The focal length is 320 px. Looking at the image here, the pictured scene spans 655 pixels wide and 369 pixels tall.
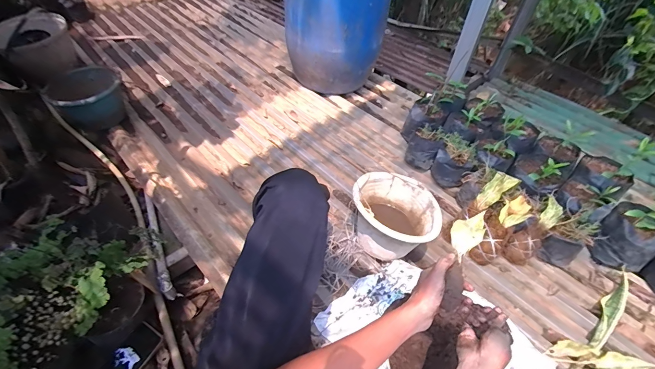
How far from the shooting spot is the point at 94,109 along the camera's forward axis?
1115 millimetres

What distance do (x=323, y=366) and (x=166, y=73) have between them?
151.0 cm

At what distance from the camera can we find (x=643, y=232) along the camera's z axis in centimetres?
91.7

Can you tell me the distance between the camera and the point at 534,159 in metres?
1.086

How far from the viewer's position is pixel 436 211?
2.808 ft

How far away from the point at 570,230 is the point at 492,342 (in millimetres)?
623

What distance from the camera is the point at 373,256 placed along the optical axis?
903 millimetres

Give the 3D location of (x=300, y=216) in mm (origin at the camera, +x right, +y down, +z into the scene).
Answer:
(-39, 47, 464)

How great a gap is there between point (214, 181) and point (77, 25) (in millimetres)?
1333

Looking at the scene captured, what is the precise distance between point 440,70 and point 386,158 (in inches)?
35.23

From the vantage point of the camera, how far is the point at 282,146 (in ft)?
4.097

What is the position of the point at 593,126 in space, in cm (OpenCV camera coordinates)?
(124.4, -27.0, 150.3)

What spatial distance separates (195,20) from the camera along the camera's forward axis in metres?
1.914

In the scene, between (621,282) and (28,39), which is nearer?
(621,282)

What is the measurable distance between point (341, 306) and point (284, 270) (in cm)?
41.7

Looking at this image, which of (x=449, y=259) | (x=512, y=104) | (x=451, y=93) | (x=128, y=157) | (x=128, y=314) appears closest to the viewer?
(x=449, y=259)

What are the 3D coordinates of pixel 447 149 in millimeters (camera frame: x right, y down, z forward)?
(424, -124, 1134)

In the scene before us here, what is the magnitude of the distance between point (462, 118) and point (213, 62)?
3.989 ft

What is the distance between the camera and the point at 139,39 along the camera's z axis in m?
1.632

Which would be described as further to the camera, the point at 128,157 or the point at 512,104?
the point at 512,104

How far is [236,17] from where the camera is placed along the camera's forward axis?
2.074 metres

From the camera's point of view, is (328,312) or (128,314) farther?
(328,312)

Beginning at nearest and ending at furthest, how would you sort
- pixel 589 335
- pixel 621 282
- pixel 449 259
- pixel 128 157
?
pixel 449 259, pixel 589 335, pixel 621 282, pixel 128 157
